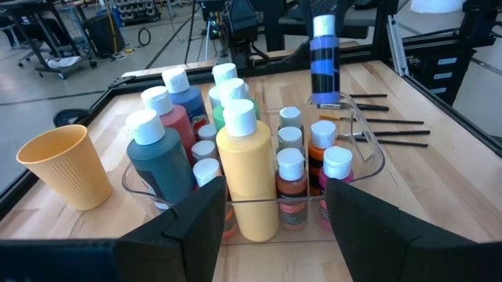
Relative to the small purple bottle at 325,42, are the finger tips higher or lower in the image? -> Lower
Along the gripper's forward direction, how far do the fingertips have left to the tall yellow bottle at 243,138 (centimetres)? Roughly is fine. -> 11
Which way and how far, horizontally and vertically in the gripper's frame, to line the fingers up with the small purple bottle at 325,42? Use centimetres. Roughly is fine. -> 7 right and 6 up
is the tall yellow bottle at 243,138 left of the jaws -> Yes
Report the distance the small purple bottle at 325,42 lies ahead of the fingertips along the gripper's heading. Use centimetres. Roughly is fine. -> 21
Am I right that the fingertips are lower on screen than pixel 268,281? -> No
